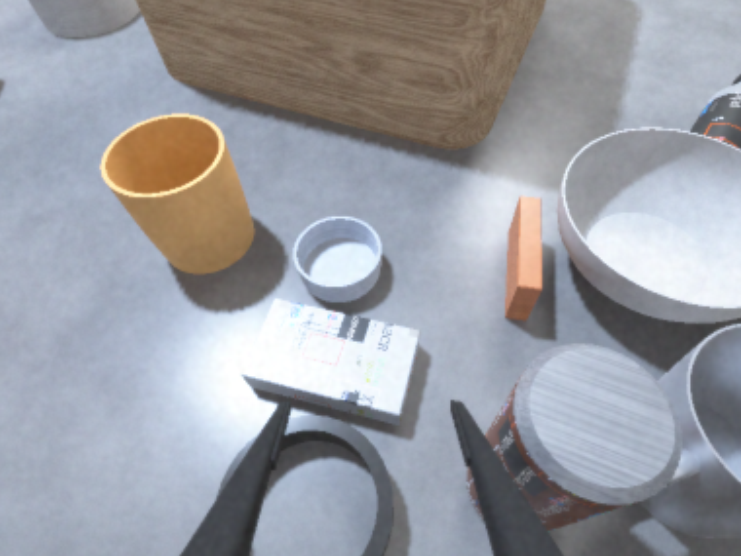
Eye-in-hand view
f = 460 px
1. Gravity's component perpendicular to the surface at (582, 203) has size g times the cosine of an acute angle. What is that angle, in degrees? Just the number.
46
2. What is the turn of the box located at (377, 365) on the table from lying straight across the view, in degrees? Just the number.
16
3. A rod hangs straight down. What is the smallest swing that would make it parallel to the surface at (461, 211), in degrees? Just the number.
90
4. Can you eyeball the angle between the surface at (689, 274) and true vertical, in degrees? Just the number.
90
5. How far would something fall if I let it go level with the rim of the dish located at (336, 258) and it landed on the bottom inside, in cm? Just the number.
2.1
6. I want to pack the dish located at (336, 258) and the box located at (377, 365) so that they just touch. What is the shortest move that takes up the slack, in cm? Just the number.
1.6
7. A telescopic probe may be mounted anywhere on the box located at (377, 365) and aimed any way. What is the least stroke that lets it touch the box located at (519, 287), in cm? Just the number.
6.3
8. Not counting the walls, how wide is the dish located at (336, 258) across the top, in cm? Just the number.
5.8
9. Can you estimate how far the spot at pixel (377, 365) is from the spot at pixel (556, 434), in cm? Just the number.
14.6
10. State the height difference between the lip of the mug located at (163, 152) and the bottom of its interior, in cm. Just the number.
7.8
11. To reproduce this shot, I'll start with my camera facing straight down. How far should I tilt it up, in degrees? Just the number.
34
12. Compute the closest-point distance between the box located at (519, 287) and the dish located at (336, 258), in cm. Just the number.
9.1
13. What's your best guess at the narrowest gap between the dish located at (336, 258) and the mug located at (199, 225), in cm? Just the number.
4.3
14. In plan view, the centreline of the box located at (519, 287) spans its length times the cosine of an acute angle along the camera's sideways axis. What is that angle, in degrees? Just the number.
79
